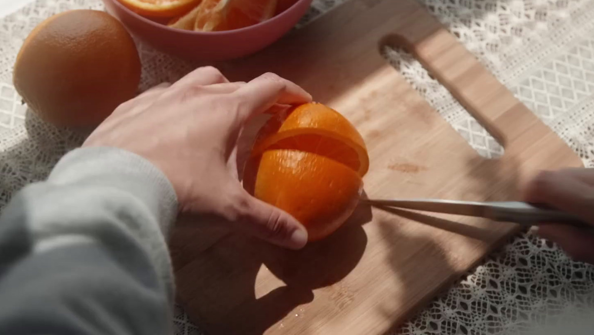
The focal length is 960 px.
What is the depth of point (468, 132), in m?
0.656
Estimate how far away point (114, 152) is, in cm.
50.2
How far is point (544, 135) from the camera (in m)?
0.640
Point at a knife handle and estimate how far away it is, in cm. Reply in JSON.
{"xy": [532, 215], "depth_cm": 56.5}
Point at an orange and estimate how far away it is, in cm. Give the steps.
Location: (310, 166)
Edge pixels: (284, 111), (336, 228)
Apparent size = sqrt((336 - 284)^2 + (228 - 111)^2) = 128 px
True size: about 7.5 cm
Distance from the camera = focal length * true size / apparent size = 960 * 7.5 / 128 = 56.2 cm
